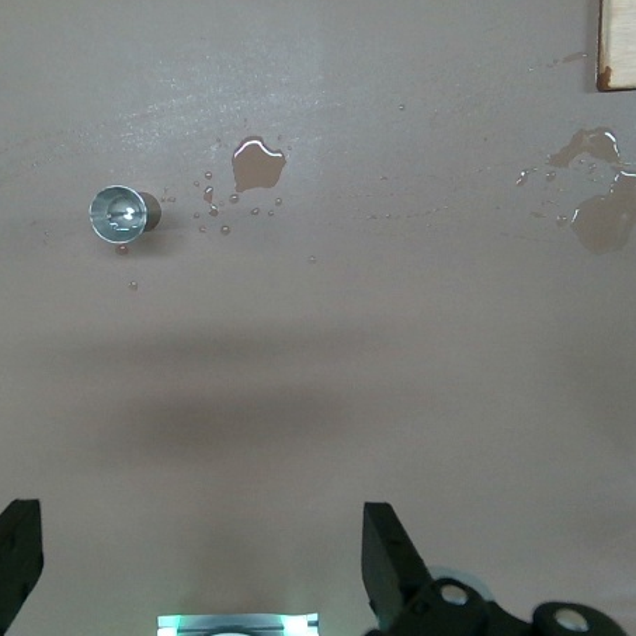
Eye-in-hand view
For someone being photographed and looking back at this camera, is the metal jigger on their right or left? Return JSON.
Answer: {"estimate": "right"}
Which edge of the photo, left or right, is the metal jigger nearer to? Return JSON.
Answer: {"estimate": "left"}
